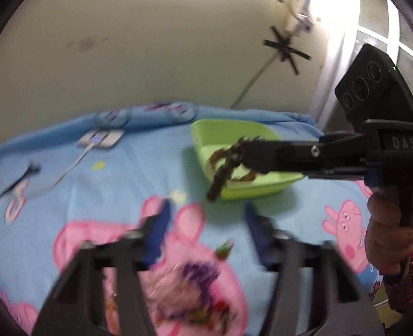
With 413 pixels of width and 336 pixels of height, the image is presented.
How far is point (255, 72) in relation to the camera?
0.37 metres

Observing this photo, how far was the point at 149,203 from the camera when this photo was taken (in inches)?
8.15

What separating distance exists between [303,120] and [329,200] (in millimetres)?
359

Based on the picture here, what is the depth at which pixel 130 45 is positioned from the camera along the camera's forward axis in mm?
223

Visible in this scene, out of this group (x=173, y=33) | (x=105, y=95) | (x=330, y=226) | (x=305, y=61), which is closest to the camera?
(x=330, y=226)

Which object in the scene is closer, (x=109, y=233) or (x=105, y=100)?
(x=109, y=233)

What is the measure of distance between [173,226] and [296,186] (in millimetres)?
232

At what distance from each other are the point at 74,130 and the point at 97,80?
0.12 meters

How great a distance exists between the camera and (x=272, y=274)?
155 mm

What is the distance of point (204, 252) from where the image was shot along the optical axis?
6.75 inches

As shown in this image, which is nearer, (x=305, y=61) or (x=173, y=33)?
(x=173, y=33)

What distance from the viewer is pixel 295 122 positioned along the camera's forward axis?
1.573 feet

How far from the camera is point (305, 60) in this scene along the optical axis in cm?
39.5

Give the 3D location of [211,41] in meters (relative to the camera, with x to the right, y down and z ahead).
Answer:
(0.010, -0.275, 0.280)

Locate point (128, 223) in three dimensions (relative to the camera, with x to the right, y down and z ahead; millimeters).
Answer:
(-98, 69, 179)

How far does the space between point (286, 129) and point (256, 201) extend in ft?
1.08

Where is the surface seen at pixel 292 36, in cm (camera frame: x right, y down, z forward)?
(25.5, -38.6, 31.6)

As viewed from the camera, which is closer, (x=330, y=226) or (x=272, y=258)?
(x=272, y=258)

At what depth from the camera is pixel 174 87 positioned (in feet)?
1.08

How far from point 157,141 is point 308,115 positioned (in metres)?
0.56

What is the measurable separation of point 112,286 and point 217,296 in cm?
11.1

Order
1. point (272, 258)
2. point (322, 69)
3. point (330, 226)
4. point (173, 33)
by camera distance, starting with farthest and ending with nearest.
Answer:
point (322, 69) → point (173, 33) → point (330, 226) → point (272, 258)

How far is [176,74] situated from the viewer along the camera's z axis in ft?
1.01
